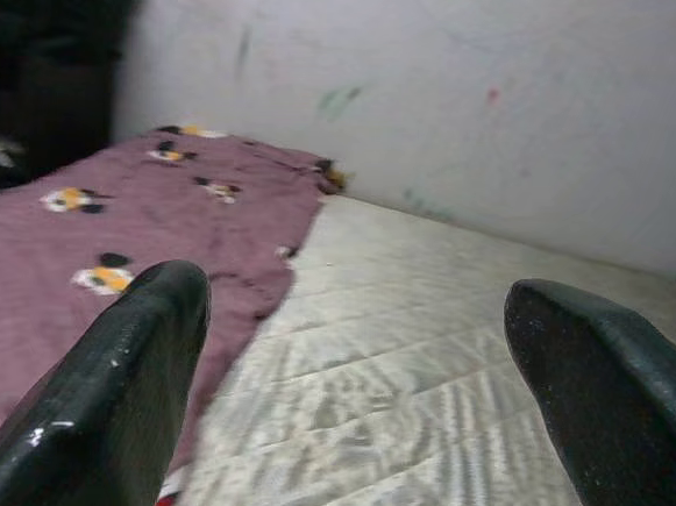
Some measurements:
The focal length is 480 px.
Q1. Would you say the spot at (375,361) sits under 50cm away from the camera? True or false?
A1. false

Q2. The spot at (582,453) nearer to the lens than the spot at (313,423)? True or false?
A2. true

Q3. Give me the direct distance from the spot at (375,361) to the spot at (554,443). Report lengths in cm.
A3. Estimated: 66.2cm.

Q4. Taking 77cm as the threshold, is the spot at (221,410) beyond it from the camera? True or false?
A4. false

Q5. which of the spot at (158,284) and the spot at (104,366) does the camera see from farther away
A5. Looks like the spot at (158,284).

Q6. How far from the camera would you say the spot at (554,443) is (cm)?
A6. Its depth is about 8.4cm.

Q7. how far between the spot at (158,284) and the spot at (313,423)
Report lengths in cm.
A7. About 54.9cm.

